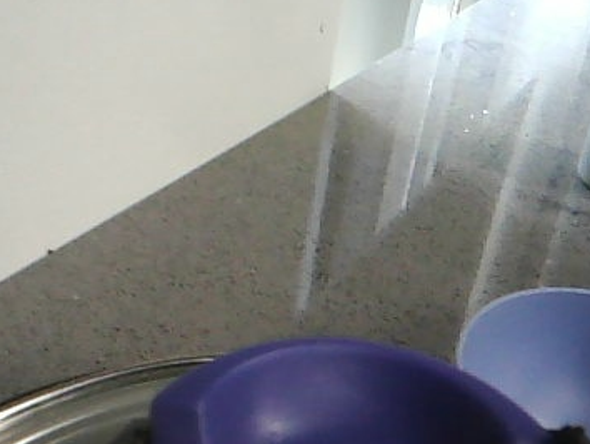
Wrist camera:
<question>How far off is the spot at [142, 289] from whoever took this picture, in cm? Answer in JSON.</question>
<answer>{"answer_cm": 46.4}</answer>
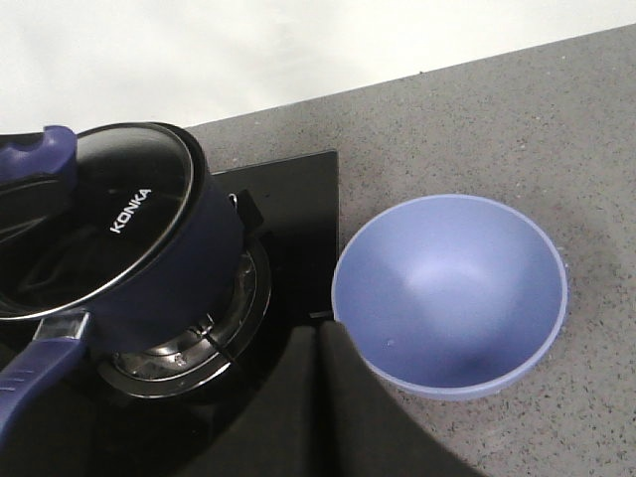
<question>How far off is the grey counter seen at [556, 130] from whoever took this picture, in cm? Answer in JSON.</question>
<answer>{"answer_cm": 46.5}</answer>
